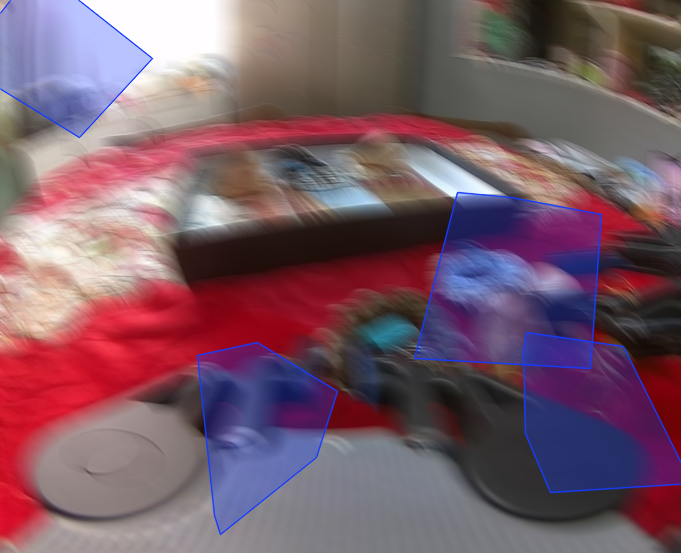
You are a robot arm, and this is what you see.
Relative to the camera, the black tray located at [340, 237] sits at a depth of 22.3cm.
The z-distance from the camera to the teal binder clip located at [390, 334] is 16.3cm.
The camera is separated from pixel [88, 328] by 16.5cm.
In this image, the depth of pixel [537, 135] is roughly 92.8cm.
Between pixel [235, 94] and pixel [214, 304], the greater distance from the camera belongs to pixel [235, 94].
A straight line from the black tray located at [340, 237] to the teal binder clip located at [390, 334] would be 8.6cm long.
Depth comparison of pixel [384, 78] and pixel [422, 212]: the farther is pixel [384, 78].
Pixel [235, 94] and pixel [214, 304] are 134.5cm apart.
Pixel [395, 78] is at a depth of 140.9cm.
